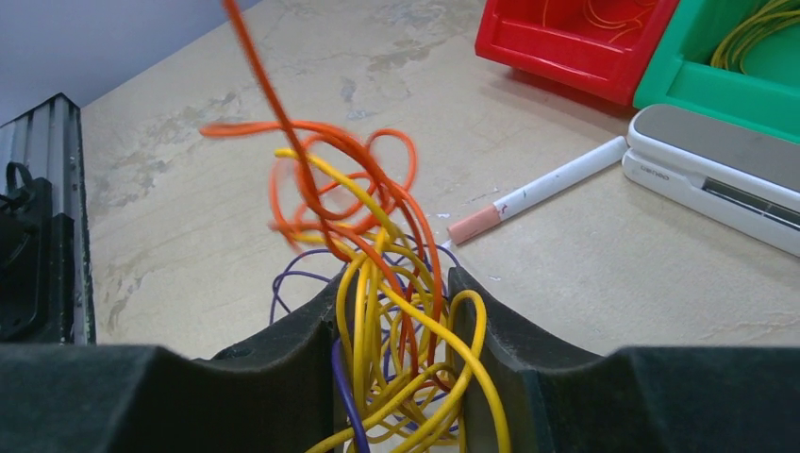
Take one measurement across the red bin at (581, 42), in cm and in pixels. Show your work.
Actual span ≈ 11.7 cm
Opposite edges: (476, 52), (653, 52)
Apparent span = 653 - 476 = 177 px
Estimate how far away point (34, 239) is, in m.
0.35
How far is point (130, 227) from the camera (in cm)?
34.4
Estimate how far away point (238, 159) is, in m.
0.35
